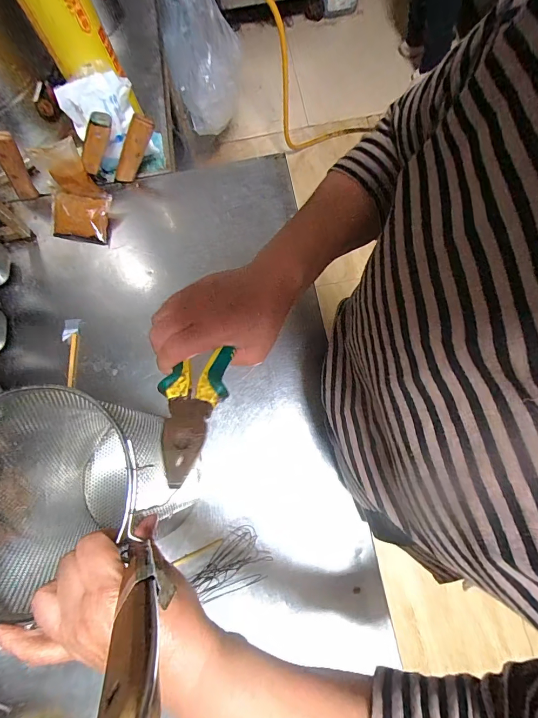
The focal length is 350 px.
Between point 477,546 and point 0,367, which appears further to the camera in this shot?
point 0,367

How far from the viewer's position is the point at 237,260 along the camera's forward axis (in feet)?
1.84

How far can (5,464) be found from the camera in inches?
18.69

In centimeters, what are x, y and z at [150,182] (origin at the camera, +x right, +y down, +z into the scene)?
(-20.4, -30.3, 60.1)

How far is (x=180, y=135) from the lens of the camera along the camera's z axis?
128.7 cm

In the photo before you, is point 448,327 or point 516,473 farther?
point 448,327

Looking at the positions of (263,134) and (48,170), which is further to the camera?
(263,134)

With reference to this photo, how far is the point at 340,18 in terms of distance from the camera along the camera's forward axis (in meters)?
1.76

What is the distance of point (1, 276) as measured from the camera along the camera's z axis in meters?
0.54

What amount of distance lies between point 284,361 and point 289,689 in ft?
1.12

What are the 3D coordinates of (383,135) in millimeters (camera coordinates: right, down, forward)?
(105, -206, 322)

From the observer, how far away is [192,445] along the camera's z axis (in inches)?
9.79

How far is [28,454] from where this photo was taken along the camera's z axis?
1.576 ft

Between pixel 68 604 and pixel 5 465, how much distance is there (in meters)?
0.34

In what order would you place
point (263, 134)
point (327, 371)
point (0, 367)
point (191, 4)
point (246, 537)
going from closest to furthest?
point (327, 371) < point (246, 537) < point (0, 367) < point (191, 4) < point (263, 134)

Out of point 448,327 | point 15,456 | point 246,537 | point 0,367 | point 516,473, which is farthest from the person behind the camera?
point 0,367

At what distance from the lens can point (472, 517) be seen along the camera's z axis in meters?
0.19

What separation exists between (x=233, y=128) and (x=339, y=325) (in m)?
1.51

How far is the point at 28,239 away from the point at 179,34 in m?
0.89

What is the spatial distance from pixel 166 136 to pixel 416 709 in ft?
4.99

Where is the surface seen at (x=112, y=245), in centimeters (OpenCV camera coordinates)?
(-25.5, -18.5, 56.7)

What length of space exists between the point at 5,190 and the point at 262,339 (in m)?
0.59

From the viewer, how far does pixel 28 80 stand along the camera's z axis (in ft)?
1.81
